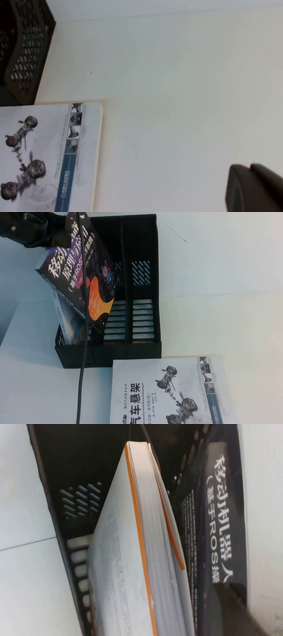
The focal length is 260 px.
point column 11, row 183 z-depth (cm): 41.9
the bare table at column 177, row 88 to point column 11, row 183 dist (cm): 33.0
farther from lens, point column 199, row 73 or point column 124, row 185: point column 199, row 73
